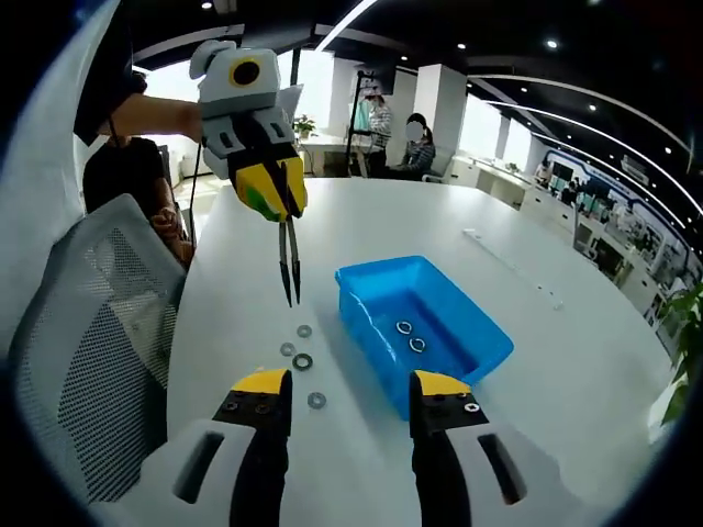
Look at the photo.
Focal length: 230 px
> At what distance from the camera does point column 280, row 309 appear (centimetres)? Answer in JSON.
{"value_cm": 25.8}
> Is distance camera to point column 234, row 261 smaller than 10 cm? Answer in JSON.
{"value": false}
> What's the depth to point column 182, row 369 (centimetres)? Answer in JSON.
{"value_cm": 16.7}
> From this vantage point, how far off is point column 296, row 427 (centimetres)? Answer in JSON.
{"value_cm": 15.0}
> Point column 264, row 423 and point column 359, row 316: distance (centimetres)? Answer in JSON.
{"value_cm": 15.1}
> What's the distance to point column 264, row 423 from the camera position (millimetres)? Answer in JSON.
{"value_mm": 64}
